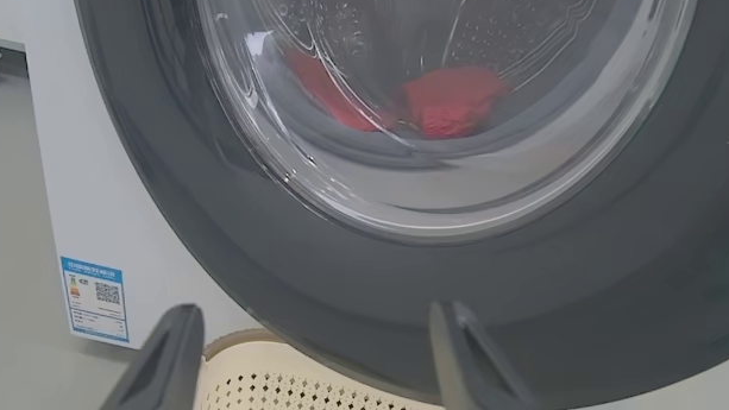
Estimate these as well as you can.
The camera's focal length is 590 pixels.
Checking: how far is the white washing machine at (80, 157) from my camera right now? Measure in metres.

0.434

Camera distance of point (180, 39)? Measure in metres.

0.363

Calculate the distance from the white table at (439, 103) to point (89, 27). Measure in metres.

white table not found

